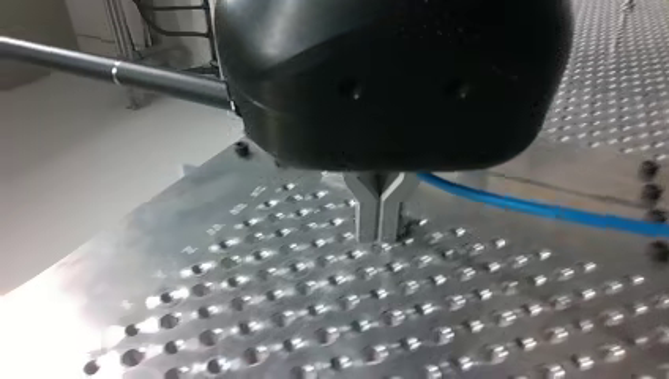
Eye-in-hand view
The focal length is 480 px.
1. Determine whether the spot at (171, 22) is located at a distance greater than 100 in from the camera.
No.
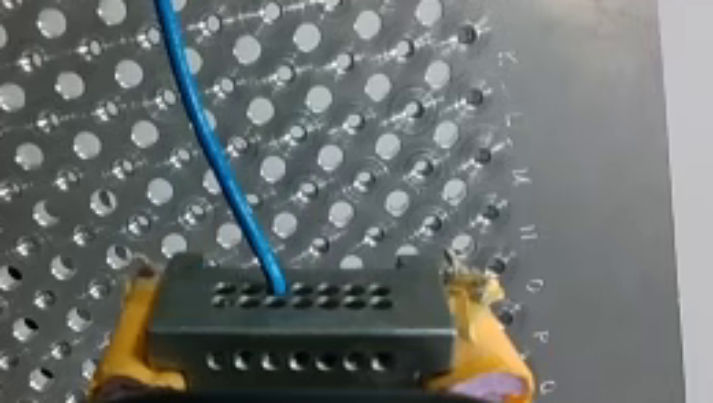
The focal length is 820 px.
2. Determine whether the spot at (248, 141) is located at a distance greater than 9.5 in from the camera.
Yes.
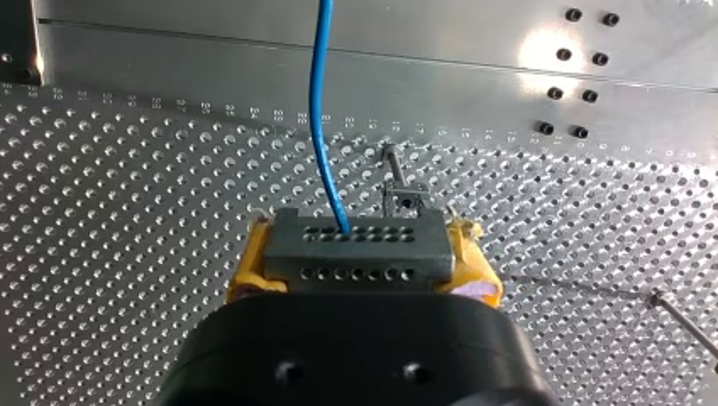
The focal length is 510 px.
3. Determine whether the spot at (58, 386) is located at a distance greater than 11 in from the camera.
Yes.
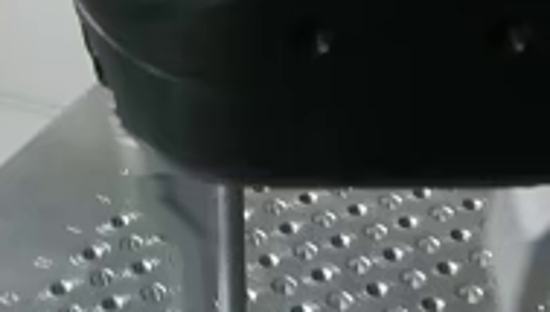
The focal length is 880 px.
4. Determine whether the spot at (71, 214) is located at a distance greater than 28 in from the camera.
No.
